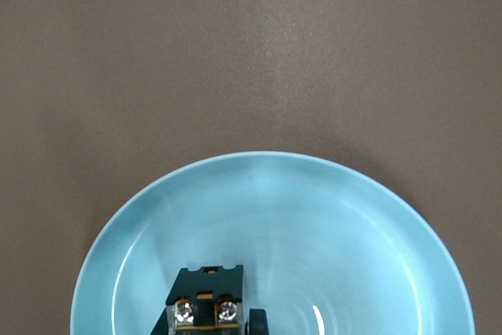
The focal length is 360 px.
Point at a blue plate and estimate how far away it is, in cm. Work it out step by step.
Position in the image: (355, 280)
Endpoints: (94, 243), (469, 304)
Size in pixels = √((469 - 94)² + (304 - 243)²) = 380 px
True size ≈ 16.9 cm
Distance = focal length · true size / size in pixels = 360 · 16.9 / 380 = 16.0 cm
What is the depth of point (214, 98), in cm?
16.6
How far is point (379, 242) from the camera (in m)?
0.163
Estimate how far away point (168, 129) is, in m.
0.170
